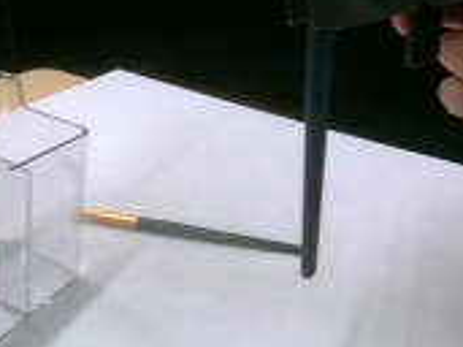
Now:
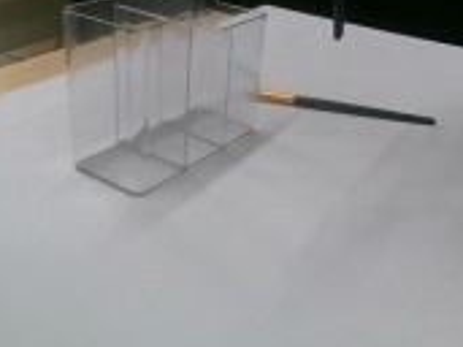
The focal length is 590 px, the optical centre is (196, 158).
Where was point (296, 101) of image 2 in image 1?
[140, 225]
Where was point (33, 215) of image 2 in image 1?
out of view
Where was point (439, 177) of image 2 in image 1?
out of view
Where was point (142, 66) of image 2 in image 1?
out of view
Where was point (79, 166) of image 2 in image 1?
out of view
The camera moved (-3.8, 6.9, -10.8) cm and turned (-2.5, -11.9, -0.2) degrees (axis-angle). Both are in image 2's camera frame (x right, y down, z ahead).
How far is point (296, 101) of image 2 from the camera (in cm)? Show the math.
Same point in image 1: (140, 225)
Lens distortion: small
Corrected for the turn = (140, 225) rotated by (2.5, 11.9, 0.2) degrees = (263, 199)
Shift in y = 199 - 101 = 98 px
Pixels from centre = 199 - 158 = 41 px
Depth = (focal length * move down - pixels from centre * move ahead) / shift = (590 * 6.9 - 41 * (-10.8)) / 98 = (4071 - (-442.8)) / 98 = 4513.8 / 98 = 46.1 cm
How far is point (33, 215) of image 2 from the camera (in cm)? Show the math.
Same point in image 1: out of view, so can't triangulate
Estimated depth: about 32.2 cm
